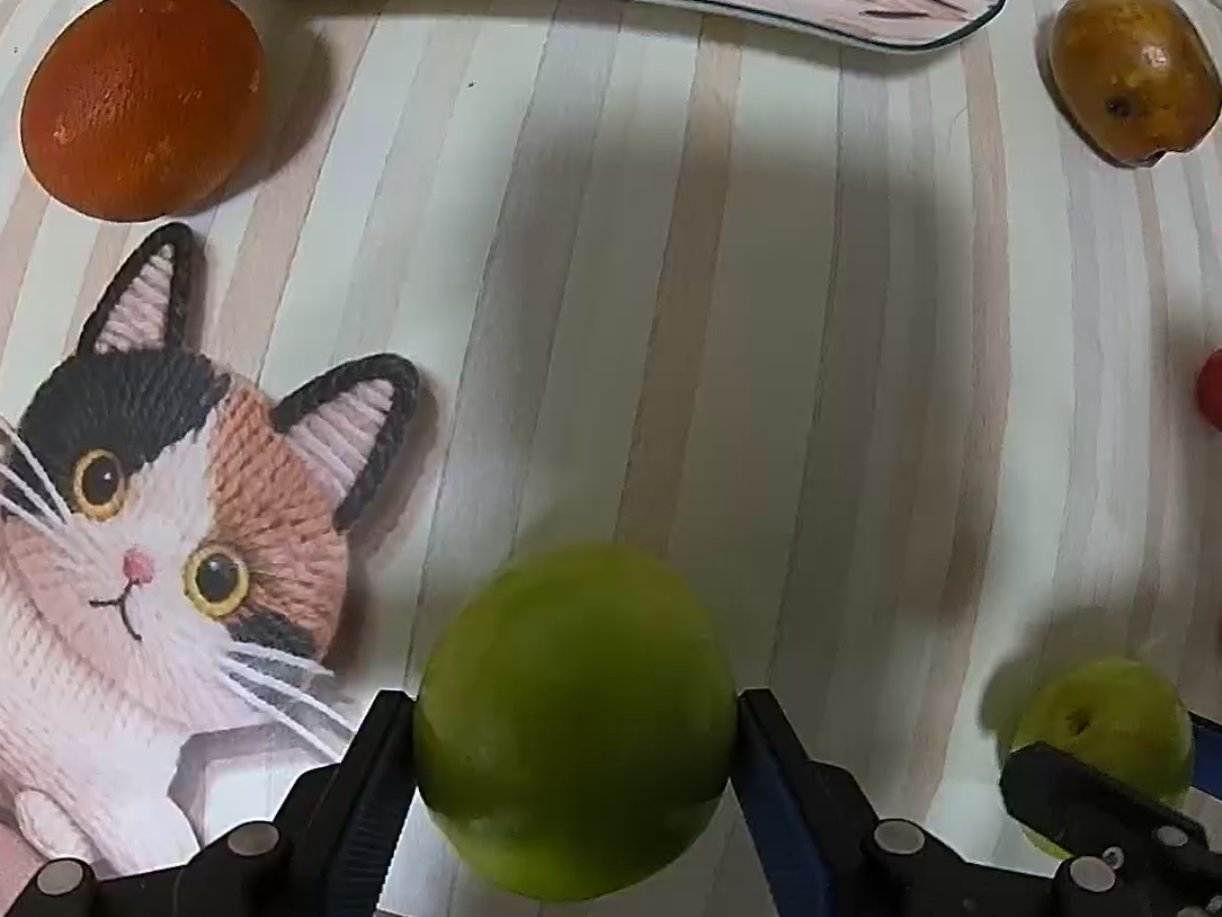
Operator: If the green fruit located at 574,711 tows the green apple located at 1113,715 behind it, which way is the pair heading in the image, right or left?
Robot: Left
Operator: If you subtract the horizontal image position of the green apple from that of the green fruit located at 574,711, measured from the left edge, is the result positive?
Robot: No
